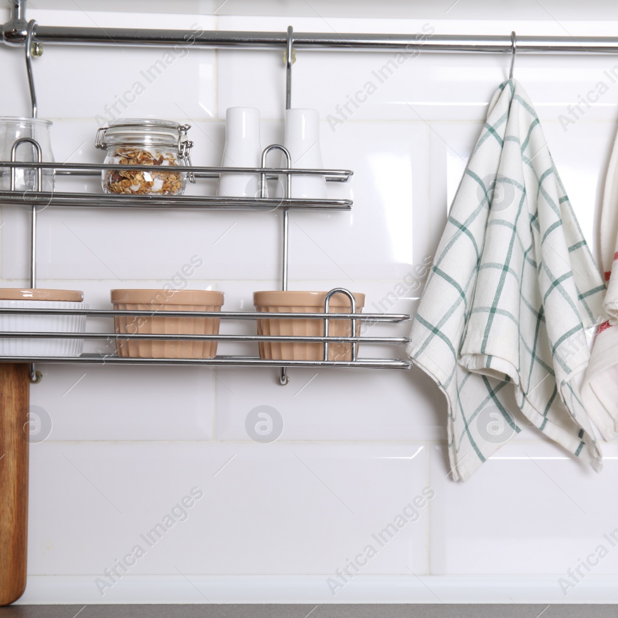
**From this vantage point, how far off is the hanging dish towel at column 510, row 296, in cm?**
79.3

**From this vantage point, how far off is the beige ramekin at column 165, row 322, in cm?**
75.0

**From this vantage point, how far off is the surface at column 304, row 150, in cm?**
80.4

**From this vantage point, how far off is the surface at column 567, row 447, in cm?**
83.8

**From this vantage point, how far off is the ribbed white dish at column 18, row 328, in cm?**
74.2

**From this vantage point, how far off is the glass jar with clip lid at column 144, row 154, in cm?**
78.2

